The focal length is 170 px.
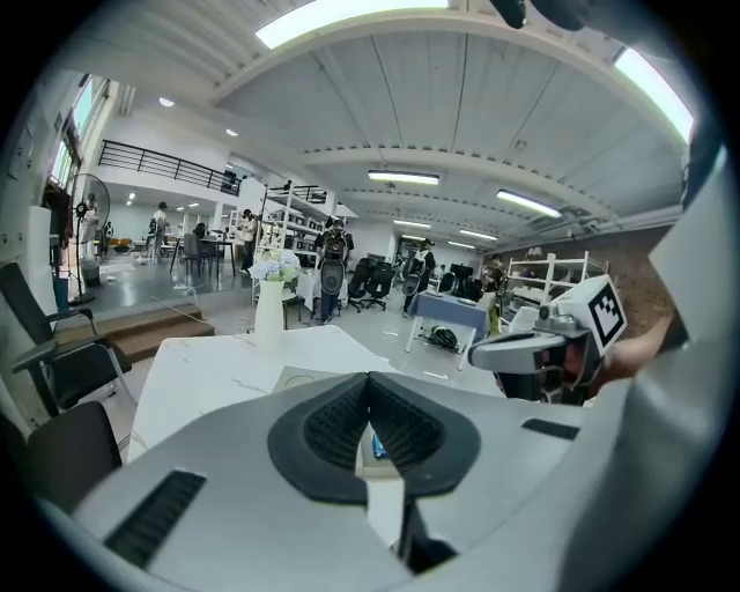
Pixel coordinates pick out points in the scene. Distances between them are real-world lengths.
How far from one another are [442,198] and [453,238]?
4.468 ft

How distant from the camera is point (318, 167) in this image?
2813 mm

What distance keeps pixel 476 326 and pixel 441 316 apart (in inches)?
15.99

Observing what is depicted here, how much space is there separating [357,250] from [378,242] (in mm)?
571

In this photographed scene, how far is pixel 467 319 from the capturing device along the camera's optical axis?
1.676 m

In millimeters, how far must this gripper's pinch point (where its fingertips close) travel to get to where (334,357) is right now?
499

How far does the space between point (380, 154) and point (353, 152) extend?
44.7cm

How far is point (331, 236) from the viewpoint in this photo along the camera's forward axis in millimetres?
2089

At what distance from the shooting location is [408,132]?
170.4cm

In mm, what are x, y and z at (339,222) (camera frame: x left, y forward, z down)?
(331, 2182, -891)

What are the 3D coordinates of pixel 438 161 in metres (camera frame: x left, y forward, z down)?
(-1.027, 1.980, -1.795)

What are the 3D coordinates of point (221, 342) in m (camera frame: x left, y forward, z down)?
(0.475, 0.470, 0.175)

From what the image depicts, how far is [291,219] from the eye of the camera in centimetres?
252.8

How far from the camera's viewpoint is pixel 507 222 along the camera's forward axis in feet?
11.177

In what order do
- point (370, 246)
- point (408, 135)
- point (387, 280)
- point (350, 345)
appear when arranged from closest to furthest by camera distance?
point (350, 345) < point (408, 135) < point (387, 280) < point (370, 246)

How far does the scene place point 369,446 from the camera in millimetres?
259

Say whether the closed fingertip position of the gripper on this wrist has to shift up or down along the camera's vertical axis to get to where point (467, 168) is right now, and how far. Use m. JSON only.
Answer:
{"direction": "up", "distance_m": 1.752}

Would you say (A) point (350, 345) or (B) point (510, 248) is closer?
(A) point (350, 345)

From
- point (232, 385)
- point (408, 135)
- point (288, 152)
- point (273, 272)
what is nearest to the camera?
point (232, 385)

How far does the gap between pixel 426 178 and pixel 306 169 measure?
212.3 cm

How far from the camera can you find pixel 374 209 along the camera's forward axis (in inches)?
168.16

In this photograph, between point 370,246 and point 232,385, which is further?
point 370,246

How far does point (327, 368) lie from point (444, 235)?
15.818 feet

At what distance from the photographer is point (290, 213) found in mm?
2423

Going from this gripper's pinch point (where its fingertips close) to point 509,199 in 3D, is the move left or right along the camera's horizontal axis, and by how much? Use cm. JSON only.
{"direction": "right", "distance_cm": 214.9}

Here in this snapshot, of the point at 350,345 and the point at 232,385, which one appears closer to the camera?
the point at 232,385

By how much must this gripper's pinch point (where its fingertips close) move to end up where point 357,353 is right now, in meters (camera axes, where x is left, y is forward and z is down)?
(0.033, 0.513, 0.180)
